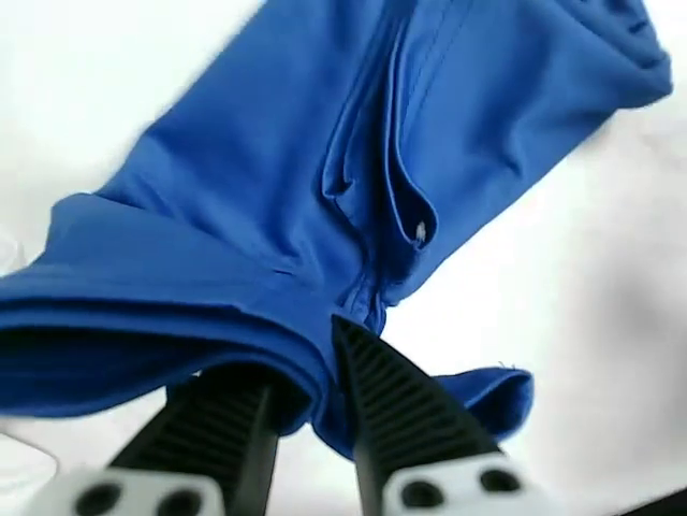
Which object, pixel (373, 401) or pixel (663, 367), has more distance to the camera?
Pixel (663, 367).
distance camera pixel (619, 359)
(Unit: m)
0.248 m.
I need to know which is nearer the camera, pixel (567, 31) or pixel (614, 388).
Pixel (567, 31).
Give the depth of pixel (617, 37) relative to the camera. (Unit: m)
0.192 m.
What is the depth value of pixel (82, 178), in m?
0.226 m.
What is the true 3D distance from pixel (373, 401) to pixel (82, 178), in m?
0.192 m.
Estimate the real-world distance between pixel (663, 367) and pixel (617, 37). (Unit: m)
0.163 m.
